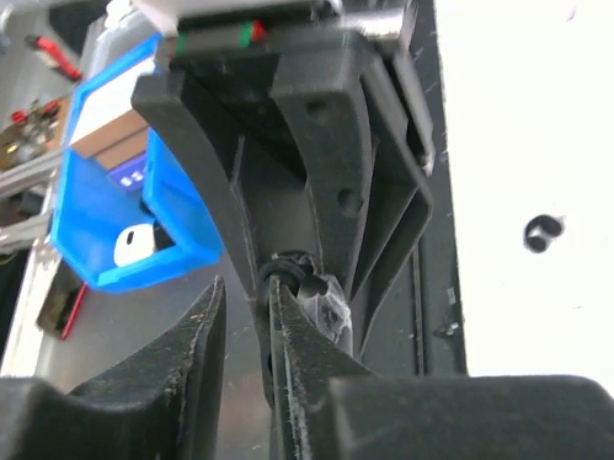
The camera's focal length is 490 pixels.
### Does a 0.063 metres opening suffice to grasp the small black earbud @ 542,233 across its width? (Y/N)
Y.

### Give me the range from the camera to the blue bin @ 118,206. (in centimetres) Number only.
56.7

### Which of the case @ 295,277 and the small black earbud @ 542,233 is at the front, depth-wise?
case

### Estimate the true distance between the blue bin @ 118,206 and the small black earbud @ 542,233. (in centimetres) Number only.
43.5

